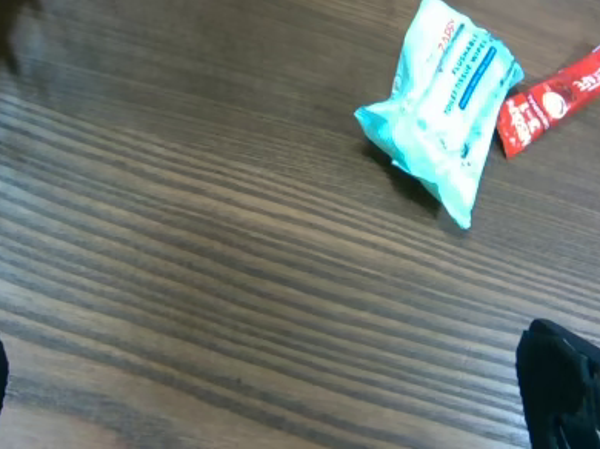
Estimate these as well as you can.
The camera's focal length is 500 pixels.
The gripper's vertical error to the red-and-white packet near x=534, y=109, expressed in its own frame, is 28 millimetres down.
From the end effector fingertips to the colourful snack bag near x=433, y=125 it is 194 millimetres.
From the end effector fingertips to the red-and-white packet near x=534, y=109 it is 282 millimetres.
